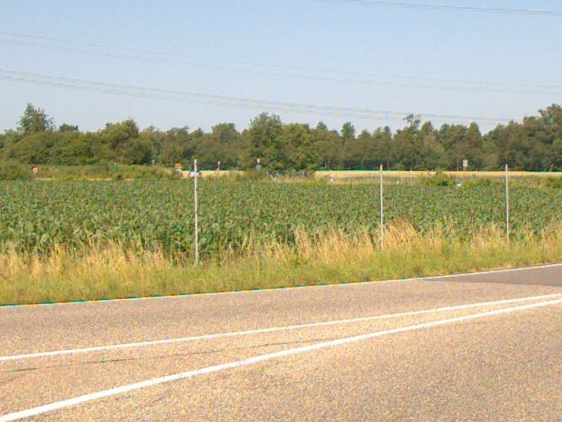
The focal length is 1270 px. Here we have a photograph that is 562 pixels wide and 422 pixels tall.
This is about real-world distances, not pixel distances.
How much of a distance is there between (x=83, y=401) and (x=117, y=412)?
1.16ft

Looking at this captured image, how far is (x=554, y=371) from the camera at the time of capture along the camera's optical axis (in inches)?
423

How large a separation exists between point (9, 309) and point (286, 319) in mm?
3718

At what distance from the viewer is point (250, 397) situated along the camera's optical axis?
9.29 meters

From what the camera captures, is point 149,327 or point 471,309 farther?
point 471,309

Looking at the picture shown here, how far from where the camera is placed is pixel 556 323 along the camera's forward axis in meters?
14.5

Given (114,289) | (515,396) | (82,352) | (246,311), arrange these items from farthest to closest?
(114,289)
(246,311)
(82,352)
(515,396)

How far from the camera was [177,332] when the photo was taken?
43.5ft

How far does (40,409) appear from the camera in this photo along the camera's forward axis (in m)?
8.69

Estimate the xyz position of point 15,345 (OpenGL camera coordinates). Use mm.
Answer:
(-2507, -1214, -12182)

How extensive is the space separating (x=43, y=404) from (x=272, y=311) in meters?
7.09

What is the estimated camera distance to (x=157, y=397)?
910 cm

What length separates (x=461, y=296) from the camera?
1798cm

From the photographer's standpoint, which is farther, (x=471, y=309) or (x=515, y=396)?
(x=471, y=309)

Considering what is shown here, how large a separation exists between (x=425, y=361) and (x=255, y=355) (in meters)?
1.53

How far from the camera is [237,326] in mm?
13807

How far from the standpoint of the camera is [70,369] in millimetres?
10658

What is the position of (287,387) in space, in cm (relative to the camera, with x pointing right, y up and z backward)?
(5, -128, -970)

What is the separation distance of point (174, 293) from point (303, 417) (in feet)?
32.3

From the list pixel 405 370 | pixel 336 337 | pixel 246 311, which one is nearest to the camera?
pixel 405 370

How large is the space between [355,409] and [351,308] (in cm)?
723

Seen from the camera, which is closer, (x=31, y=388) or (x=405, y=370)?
(x=31, y=388)

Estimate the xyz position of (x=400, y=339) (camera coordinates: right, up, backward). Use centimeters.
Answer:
(119, -123, -1278)
